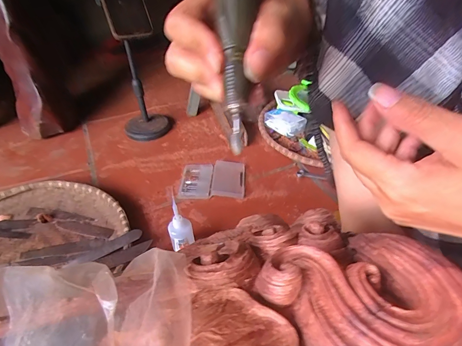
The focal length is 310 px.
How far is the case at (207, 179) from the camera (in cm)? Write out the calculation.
Edges: (180, 180), (245, 179)
True size ≈ 13.2 cm
Size in the image = √((245 − 180)² + (180 − 179)²) = 65 px
Distance = focal length × true size / size in the image = 310 × 13.2 / 65 = 63.0 cm
